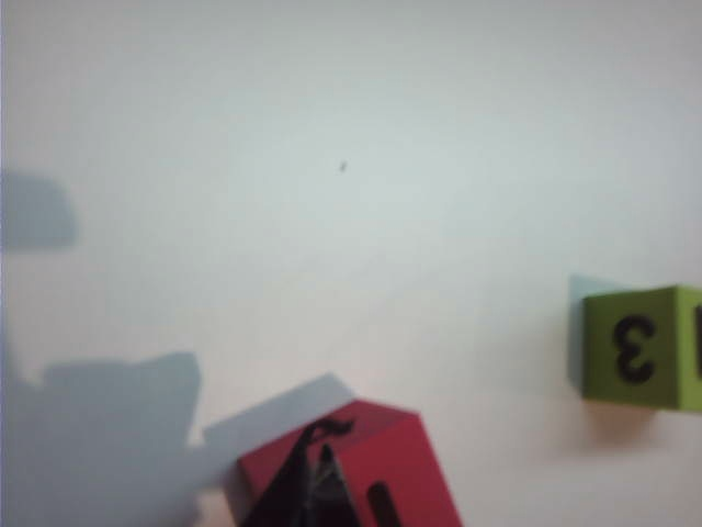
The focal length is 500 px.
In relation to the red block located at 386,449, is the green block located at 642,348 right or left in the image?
Right.
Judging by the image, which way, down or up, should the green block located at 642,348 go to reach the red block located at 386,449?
Down.
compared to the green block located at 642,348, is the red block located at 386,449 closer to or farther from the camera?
Closer.
